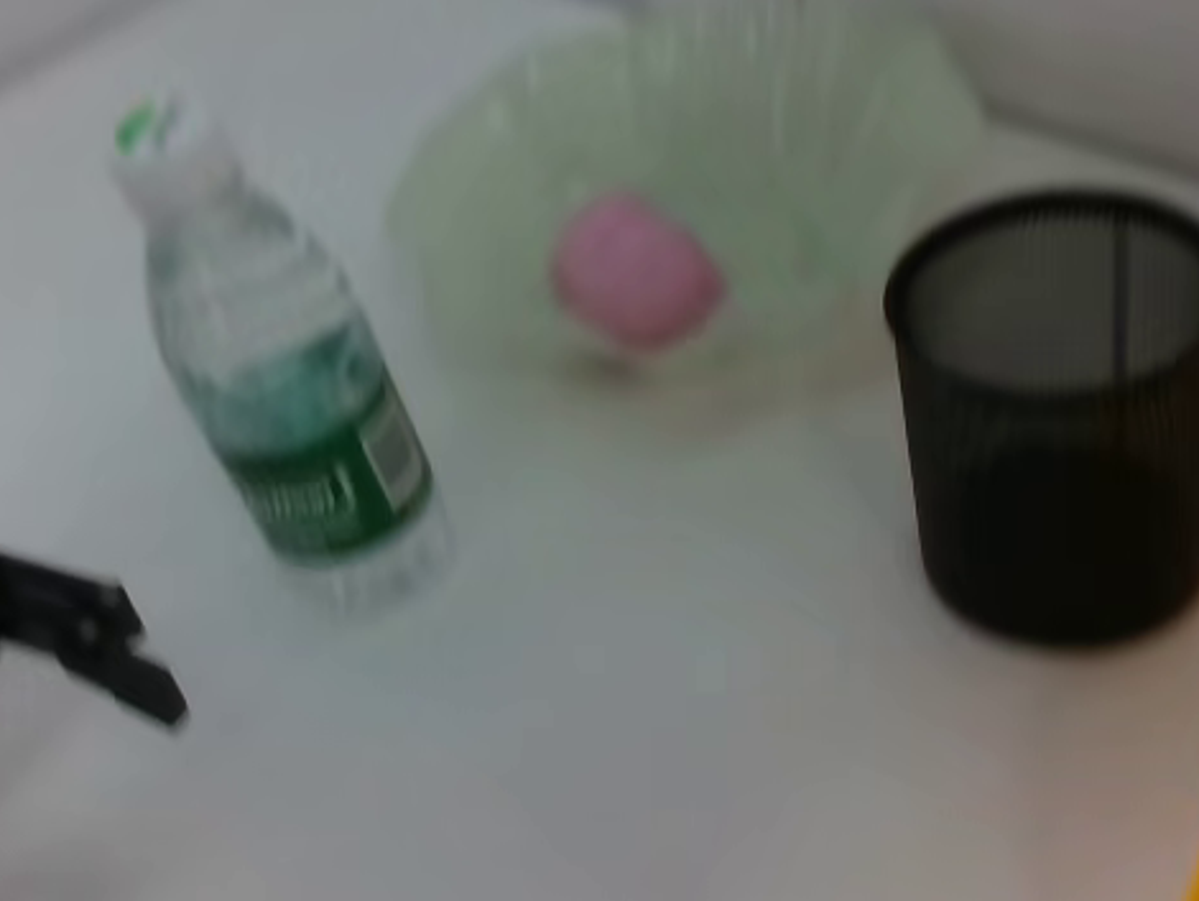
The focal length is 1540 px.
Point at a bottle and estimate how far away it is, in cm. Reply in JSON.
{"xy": [281, 376], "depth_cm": 43.6}
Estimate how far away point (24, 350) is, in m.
0.670
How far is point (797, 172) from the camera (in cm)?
60.7
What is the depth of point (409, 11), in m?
0.827
